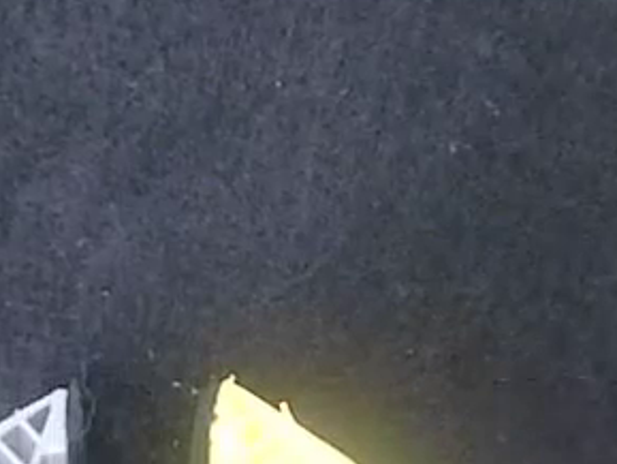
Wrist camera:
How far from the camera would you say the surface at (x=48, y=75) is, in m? 0.120m
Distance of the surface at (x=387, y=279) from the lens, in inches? 5.1in
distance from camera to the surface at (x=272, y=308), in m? 0.126m
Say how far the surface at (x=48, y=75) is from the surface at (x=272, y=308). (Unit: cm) 4.1cm
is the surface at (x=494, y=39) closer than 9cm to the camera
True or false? false
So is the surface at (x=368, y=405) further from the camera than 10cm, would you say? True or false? true
